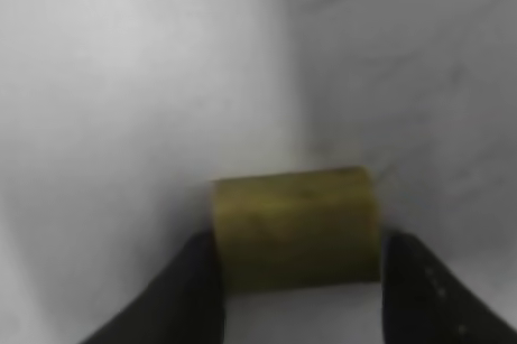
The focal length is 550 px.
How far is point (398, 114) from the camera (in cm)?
11.2
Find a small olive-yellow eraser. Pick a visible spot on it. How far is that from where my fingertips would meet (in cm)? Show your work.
Where the fingertips would meet: pixel (304, 289), depth ≈ 12.0 cm
Small olive-yellow eraser: pixel (294, 226), depth ≈ 10.9 cm
Forward = object depth − fingertip depth = 10.9 − 12.0 = -1.1 cm
Right of the fingertips ≈ -0.2 cm
Down from the fingertips ≈ -1.6 cm
Total distance = √(forward² + right² + down²) = √((-1.1)² + (-0.2)² + (-1.6)²) = 2.0 cm
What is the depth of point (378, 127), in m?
0.113
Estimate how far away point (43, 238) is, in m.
0.120
